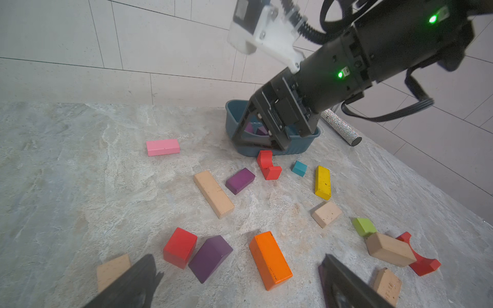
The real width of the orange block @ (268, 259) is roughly 3.8 centimeters.
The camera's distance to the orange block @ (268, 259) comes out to 22.4 centimeters.
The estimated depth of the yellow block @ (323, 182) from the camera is 37.9 centimeters.
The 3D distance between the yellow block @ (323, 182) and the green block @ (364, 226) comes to 10.3 centimeters.
